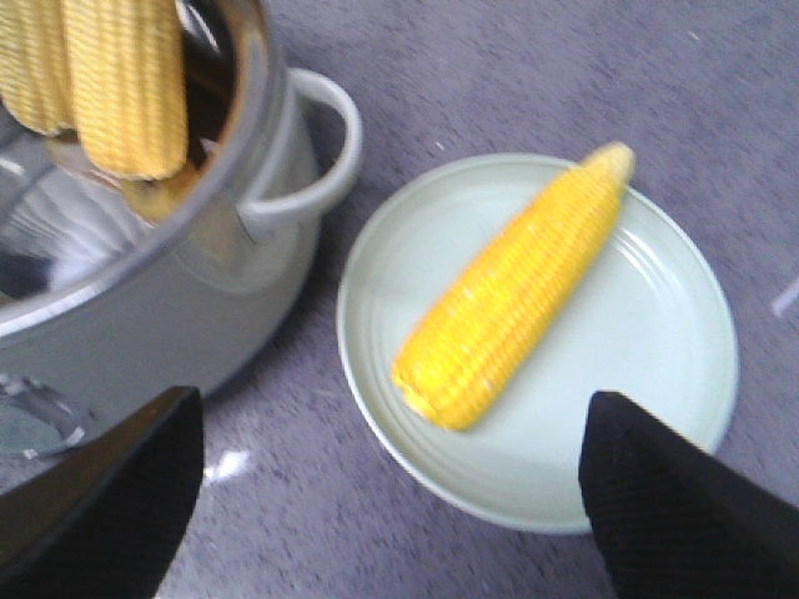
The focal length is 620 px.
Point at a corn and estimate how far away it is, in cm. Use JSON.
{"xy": [456, 362], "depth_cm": 28.3}
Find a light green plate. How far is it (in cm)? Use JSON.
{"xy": [644, 331], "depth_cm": 32.9}
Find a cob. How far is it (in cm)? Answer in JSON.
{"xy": [122, 43], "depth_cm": 27.0}
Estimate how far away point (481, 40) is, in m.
0.45
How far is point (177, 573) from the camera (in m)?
0.29
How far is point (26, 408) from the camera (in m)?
0.23
